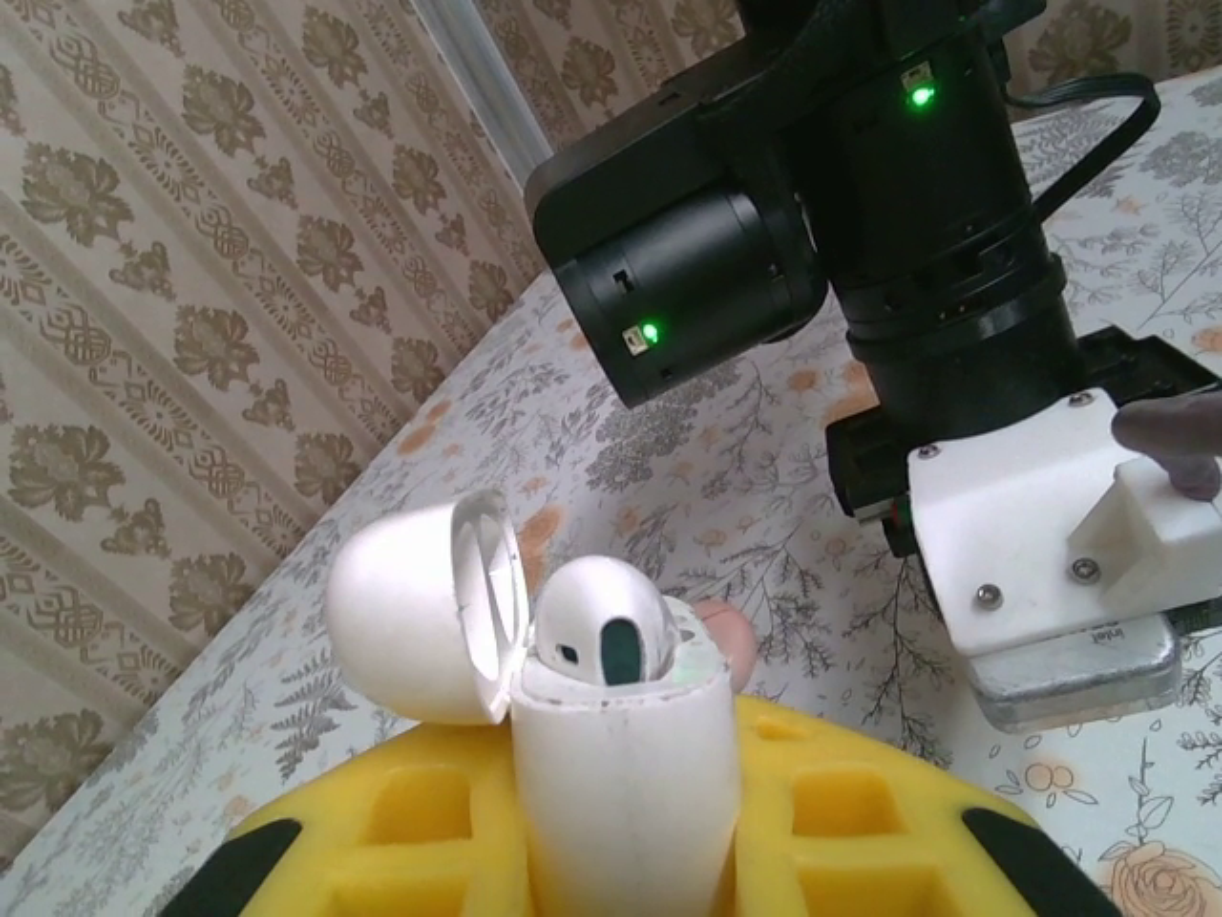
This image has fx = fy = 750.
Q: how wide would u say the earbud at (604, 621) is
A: 1.3cm wide.
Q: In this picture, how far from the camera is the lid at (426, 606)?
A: Estimated at 6.7cm.
